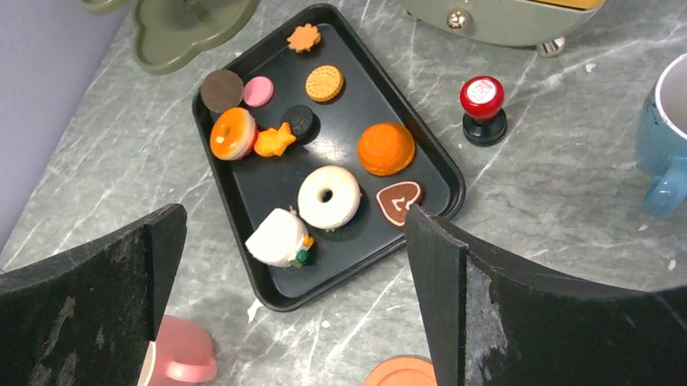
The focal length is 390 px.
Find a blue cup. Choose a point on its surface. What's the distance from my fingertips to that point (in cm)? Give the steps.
Where the fingertips would meet: pixel (294, 215), depth: about 14.9 cm
Blue cup: pixel (666, 132), depth: about 25.4 cm
Forward = object depth - fingertip depth = 25.4 - 14.9 = 10.5 cm
Right of the fingertips: about 23.9 cm
Down from the fingertips: about -4.1 cm
Distance = sqrt(forward^2 + right^2 + down^2) = sqrt(10.5^2 + 23.9^2 + (-4.1)^2) = 26.4 cm
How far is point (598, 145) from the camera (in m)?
0.351
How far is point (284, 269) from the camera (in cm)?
43.2
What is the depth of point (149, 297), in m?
0.116
